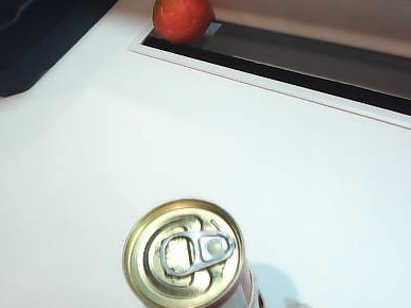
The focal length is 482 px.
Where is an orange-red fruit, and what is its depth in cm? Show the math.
Position in the image: (183, 11)
Endpoints: (153, 13), (214, 13)
Size in the image = 214 - 153 = 61 px
True size ≈ 7.3 cm
Distance = focal length · true size / size in the image = 482 · 7.3 / 61 = 57.7 cm
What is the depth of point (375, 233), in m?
0.374
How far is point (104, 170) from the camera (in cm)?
51.2
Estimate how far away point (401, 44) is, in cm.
48.2
